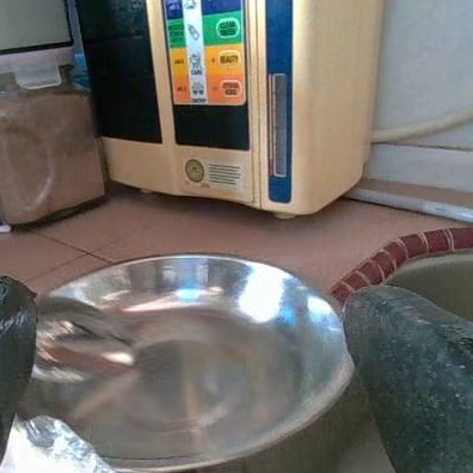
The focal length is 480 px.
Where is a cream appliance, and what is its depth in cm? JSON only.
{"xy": [249, 85], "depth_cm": 32.4}
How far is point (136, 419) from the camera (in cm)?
21.4
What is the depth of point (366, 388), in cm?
9.2
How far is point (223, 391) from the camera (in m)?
0.22
